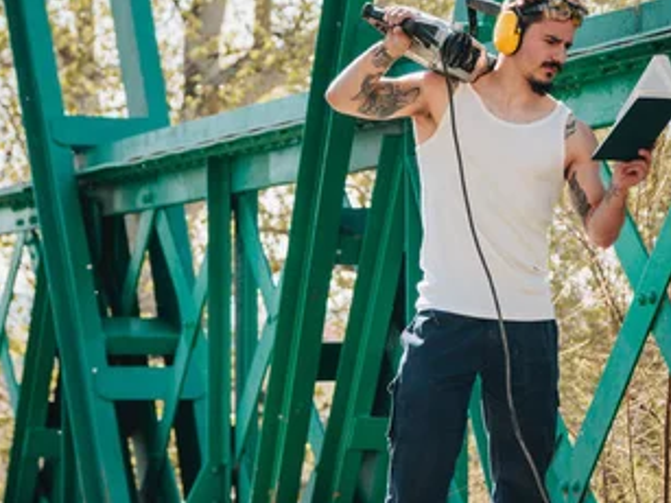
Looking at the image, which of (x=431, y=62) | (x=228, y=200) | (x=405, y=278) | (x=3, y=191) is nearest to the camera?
(x=431, y=62)

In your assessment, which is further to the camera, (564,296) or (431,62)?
(564,296)

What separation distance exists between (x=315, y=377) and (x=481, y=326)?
2407mm

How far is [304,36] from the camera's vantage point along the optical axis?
61.5 feet

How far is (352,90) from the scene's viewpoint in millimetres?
5936

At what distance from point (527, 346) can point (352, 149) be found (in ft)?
7.57

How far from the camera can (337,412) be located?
7.84 meters

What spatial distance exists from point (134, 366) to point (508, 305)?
4.54 meters

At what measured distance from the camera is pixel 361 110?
19.6 feet

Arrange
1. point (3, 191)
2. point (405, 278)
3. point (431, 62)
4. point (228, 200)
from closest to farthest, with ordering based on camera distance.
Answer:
point (431, 62)
point (405, 278)
point (228, 200)
point (3, 191)

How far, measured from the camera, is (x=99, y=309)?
404 inches

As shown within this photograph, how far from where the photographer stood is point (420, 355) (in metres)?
5.80

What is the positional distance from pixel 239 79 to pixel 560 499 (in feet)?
41.4

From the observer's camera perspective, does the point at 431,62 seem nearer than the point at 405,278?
Yes

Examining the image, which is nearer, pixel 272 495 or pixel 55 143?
pixel 272 495

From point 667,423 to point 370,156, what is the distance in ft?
6.16

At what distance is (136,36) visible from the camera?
10.7 m

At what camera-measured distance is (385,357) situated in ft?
25.7

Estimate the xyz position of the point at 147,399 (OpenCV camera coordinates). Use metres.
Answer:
(-0.87, 0.69, 9.86)

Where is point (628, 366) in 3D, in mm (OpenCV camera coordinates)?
(881, 345, 6352)

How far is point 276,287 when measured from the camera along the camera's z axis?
8757 mm

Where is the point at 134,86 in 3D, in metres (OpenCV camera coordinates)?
(-1.01, -0.83, 10.68)

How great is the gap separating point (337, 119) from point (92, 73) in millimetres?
11677
